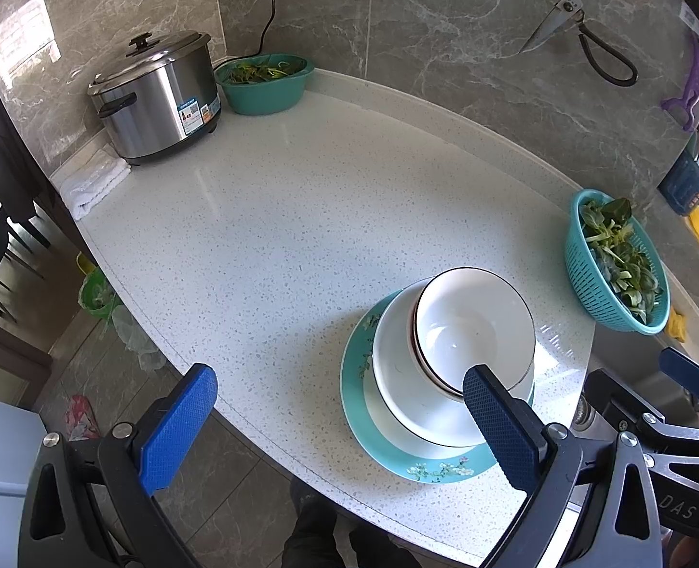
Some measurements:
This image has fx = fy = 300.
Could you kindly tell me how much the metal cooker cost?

I'm sorry, but the photo can't tell me what the cooker cost.

Taking point 178,435 as the reference, how far behind it is point 514,256 in depth (m)? No need to be exact. Just the number.

0.23

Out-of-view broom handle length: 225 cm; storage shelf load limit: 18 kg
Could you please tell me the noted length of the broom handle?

The broom handle's noted length is 225 cm.

Checking: how far is point 178,435 from the steel rice cooker at 156,102 (m)? No need to be exact. Just the number.

0.39

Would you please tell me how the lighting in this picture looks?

Fairly bright and clear

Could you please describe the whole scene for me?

This is a kitchen with a curved, speckled pale counter set against grey marbled wall tiles. A stack of bowls and plates sits near the front edge, with a steel cooker, a white cloth and containers of leafy greens around the counter. Dark gripper jaws with blue pads reach in from the bottom of the view, and someone's legs can be seen below the counter.

